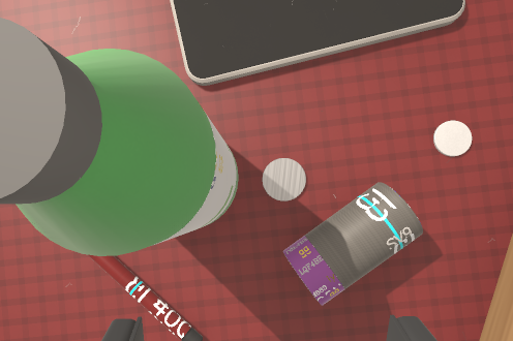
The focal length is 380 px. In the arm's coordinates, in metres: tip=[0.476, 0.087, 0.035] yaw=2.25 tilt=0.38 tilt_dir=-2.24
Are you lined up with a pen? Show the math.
Pen: pixel (149, 301)
Going straight down, the gripper lands at: (266, 263)
Error right in the image: about -0.064 m
Error up in the image: about -0.019 m
Image right, in the arm's axes = (cos(yaw), sin(yaw)) = (cos(2.25), sin(2.25)) = (-0.628, 0.778)
Image up, in the arm's axes = (-sin(yaw), cos(yaw)) = (-0.778, -0.628)
Move = error right * image right + error up * image up = -0.064 * (-0.628, 0.778) + (-0.019) * (-0.778, -0.628) = (0.055, -0.038) m
New position = tip + move = (0.476, 0.087) + (0.055, -0.038) = (0.531, 0.049) m
Length of the move = sqrt(0.055^2 + (-0.038)^2) = 0.067 m
Lined up (within 0.02 m)? 0.067 >= 0.02, so no
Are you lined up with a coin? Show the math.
Coin: pixel (283, 179)
Going straight down, the gripper lands at: (266, 263)
Error right in the image: about 0.010 m
Error up in the image: about 0.047 m
Image right, in the arm's axes = (cos(yaw), sin(yaw)) = (cos(2.25), sin(2.25)) = (-0.628, 0.778)
Image up, in the arm's axes = (-sin(yaw), cos(yaw)) = (-0.778, -0.628)
Move = error right * image right + error up * image up = 0.010 * (-0.628, 0.778) + 0.047 * (-0.778, -0.628) = (-0.043, -0.022) m
New position = tip + move = (0.476, 0.087) + (-0.043, -0.022) = (0.433, 0.065) m
Length of the move = sqrt((-0.043)^2 + (-0.022)^2) = 0.048 m
Lined up (within 0.02 m)? 0.048 >= 0.02, so no
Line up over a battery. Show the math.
Battery: pixel (354, 242)
Going straight down, the gripper lands at: (266, 263)
Error right in the image: about 0.040 m
Error up in the image: about 0.015 m
Image right, in the arm's axes = (cos(yaw), sin(yaw)) = (cos(2.25), sin(2.25)) = (-0.628, 0.778)
Image up, in the arm's axes = (-sin(yaw), cos(yaw)) = (-0.778, -0.628)
Move = error right * image right + error up * image up = 0.040 * (-0.628, 0.778) + 0.015 * (-0.778, -0.628) = (-0.037, 0.022) m
New position = tip + move = (0.476, 0.087) + (-0.037, 0.022) = (0.439, 0.109) m
Length of the move = sqrt((-0.037)^2 + 0.022^2) = 0.043 m
Lined up before moving (within 0.02 m)? 0.043 >= 0.02, so no
